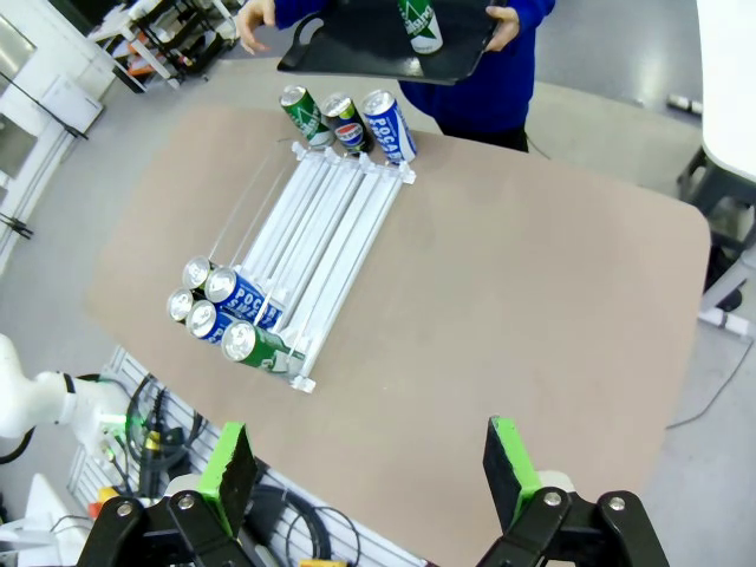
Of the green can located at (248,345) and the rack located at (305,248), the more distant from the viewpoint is the rack.
